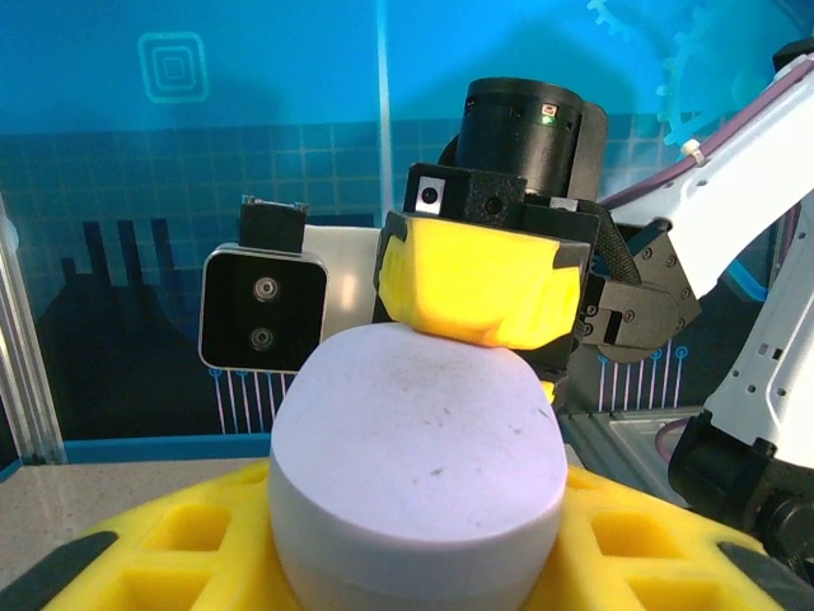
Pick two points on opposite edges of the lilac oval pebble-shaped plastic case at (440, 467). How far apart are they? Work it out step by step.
Physical size ≈ 3.7 cm
Endpoints: (271, 467), (566, 467)
Size in the image = 566 − 271 = 295 px
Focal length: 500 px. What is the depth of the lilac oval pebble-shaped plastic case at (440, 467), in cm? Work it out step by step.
Depth = focal length × physical size / size in the image = 500 × 3.7 / 295 = 6.3 cm
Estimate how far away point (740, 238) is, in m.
0.275
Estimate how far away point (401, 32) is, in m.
0.573
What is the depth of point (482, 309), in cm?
9.4
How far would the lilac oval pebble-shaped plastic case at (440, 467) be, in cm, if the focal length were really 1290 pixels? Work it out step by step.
Depth = focal length × physical size / size in the image = 1290 × 3.7 / 295 = 16.2 cm
